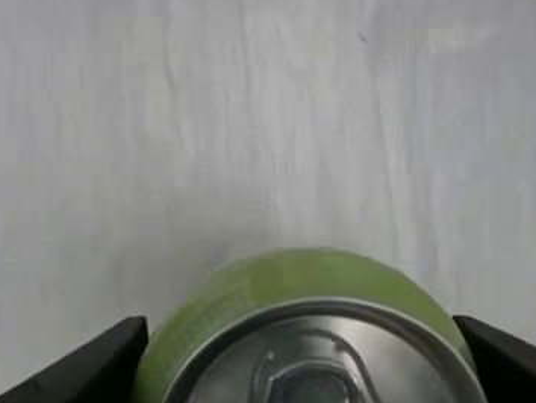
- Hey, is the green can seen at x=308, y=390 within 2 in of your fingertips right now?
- Yes.
